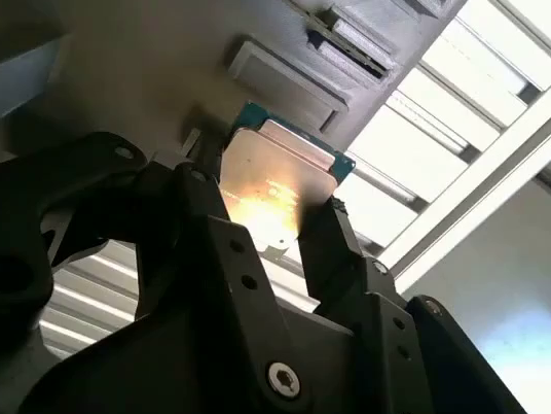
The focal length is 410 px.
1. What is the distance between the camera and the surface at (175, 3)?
17 centimetres.
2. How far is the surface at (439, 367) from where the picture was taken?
10 centimetres.
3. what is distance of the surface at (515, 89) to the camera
21 centimetres.
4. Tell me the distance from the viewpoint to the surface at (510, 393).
9 centimetres.
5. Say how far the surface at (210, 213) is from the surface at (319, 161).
6 centimetres.
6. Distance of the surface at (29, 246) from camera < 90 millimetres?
Yes.
